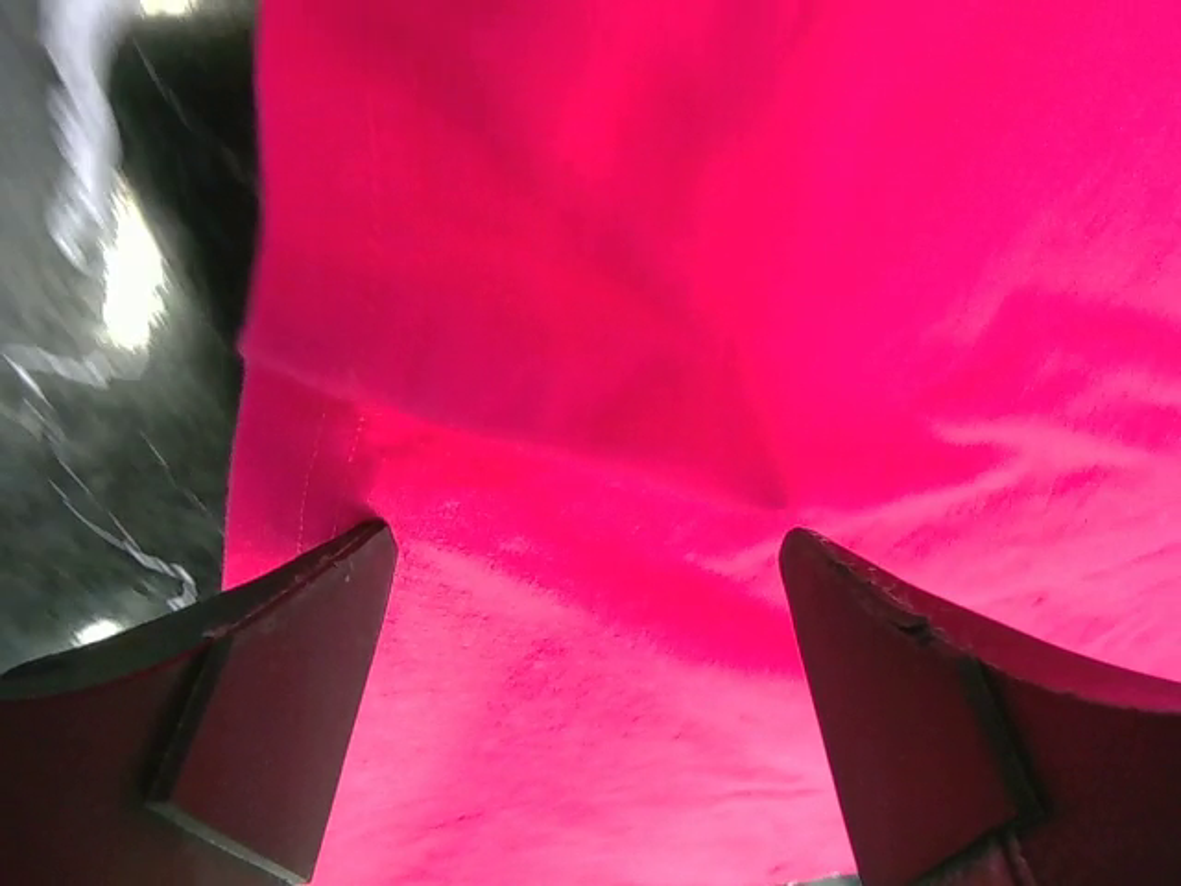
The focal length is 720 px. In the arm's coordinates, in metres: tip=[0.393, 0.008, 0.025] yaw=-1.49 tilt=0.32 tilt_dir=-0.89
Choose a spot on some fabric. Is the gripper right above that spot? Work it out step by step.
Fabric: at (637, 290)
Where the gripper would land: (577, 524)
Error right in the picture ≈ 0.011 m
Error up in the picture ≈ 0.052 m
Picture right, in the arm's axes = (cos(yaw), sin(yaw)) = (cos(-1.49), sin(-1.49)) = (0.081, -0.997)
Picture up, in the arm's axes = (-sin(yaw), cos(yaw)) = (0.997, 0.081)
Move = error right * picture right + error up * picture up = 0.011 * (0.081, -0.997) + 0.052 * (0.997, 0.081) = (0.053, -0.007) m
Goal = tip + move = (0.393, 0.008) + (0.053, -0.007) = (0.446, 0.001) m
Distance to move = sqrt(0.053^2 + (-0.007)^2) = 0.053 m
Lined up (within 0.02 m)? 0.053 >= 0.02, so no
